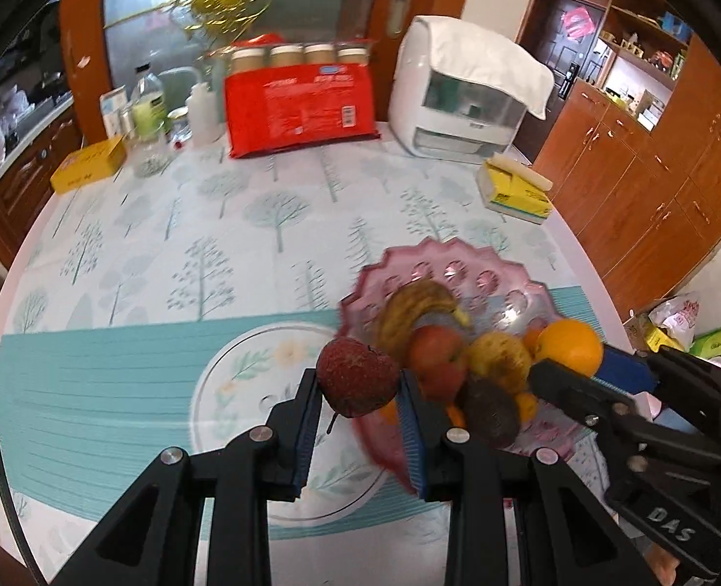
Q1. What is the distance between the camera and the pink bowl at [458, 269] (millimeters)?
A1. 331 mm.

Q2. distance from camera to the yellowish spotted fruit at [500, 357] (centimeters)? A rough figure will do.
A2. 26 cm.

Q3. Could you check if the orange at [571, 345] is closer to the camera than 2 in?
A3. No.

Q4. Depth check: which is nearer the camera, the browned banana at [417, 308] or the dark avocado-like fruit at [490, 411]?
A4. The dark avocado-like fruit.

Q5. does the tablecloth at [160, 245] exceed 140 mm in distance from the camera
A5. Yes.

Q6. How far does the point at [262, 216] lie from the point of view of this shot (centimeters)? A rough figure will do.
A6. 39 cm.

